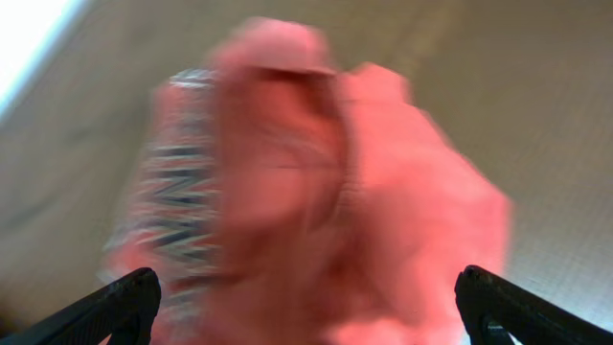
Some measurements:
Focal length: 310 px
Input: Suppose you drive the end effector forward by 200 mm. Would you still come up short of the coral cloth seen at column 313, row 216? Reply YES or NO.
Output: NO
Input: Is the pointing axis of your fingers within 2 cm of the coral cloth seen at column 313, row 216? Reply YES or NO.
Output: NO
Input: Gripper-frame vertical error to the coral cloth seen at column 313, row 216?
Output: 35 mm down
